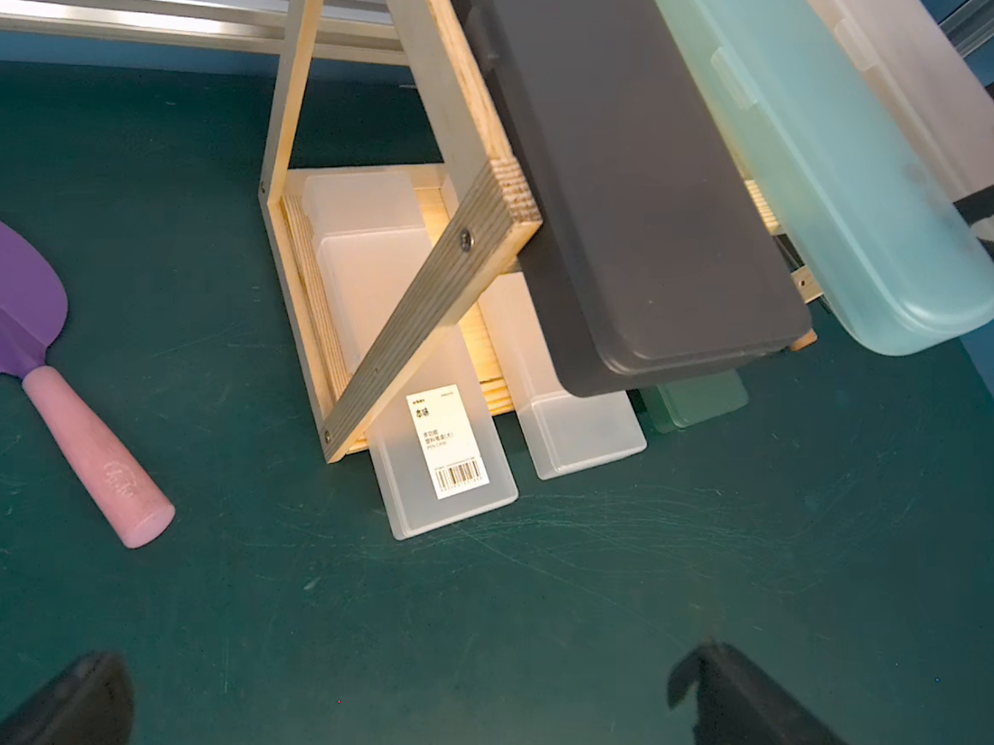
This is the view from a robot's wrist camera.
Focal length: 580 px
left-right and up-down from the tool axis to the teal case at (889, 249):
Right 156 millimetres, then up 20 millimetres.
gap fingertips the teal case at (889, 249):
195 millimetres.
